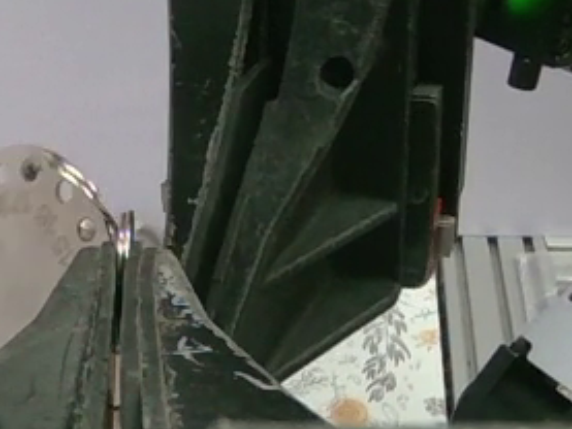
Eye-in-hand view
Question: Does the point at (352, 199) or the point at (25, 19) sit farther from the camera?
Answer: the point at (25, 19)

Question: What's the distance between the point at (368, 300) and the point at (25, 19)?
Answer: approx. 61.9 cm

Question: The point at (337, 328) and the point at (228, 316): which one is nearer to the camera?
Answer: the point at (228, 316)

Question: What's the depth of the point at (391, 285) in this frame?
Answer: approx. 22.4 cm

Question: I'm checking: the point at (368, 300) further than 33 cm from the camera? (Y/N)
Answer: N

Question: What's the 3D distance the point at (228, 316) to the point at (345, 209)?
Answer: approx. 4.8 cm

Question: Along the viewing direction, how far away is the point at (345, 209)?
Answer: approx. 21.0 cm

Question: Quick check: how far is the point at (391, 285) from the point at (352, 199)?
Answer: approx. 2.6 cm

